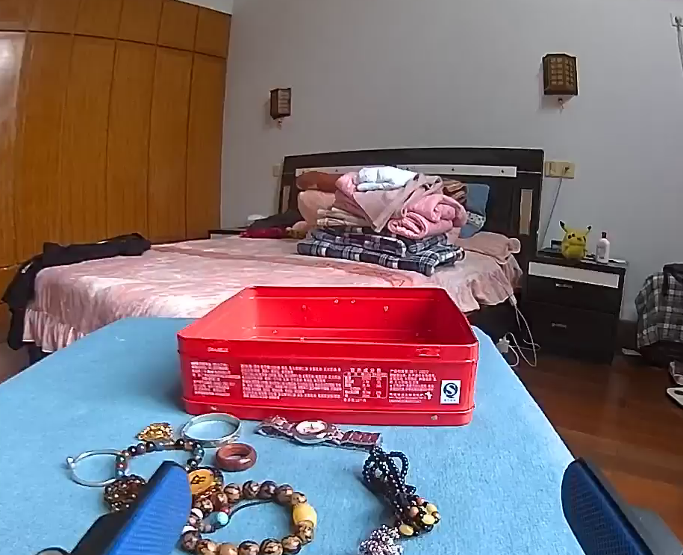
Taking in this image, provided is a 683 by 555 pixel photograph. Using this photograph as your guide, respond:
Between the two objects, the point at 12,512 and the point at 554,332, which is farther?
the point at 554,332

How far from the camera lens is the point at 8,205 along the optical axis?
2.524 metres

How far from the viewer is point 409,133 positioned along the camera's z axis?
2.824 metres

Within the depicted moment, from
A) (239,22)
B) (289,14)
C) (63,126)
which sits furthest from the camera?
(239,22)

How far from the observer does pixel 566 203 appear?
7.464 ft

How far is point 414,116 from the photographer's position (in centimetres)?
278.8

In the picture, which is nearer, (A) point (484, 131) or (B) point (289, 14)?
(A) point (484, 131)

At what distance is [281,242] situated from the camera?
7.769 feet

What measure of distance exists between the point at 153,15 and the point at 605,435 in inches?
161.93

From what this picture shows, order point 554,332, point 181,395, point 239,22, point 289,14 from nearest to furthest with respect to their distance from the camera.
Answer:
1. point 181,395
2. point 554,332
3. point 289,14
4. point 239,22

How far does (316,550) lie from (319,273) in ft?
3.943

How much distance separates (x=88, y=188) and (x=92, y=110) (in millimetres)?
593

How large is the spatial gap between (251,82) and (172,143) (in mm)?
840

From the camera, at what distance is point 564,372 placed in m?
1.805

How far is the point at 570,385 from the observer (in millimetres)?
1648

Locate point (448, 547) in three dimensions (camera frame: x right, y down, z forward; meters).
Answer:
(0.054, 0.138, 0.203)

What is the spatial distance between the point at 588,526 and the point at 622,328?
8.066 feet

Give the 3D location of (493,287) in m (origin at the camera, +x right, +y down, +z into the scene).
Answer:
(0.683, 0.036, 1.993)

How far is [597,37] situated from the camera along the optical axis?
6.603 feet

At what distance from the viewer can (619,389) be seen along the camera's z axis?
158.9cm

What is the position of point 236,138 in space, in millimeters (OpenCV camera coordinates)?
(-928, -1228, 3848)

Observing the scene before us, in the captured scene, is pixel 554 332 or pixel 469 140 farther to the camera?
pixel 469 140

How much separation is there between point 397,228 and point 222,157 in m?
2.860
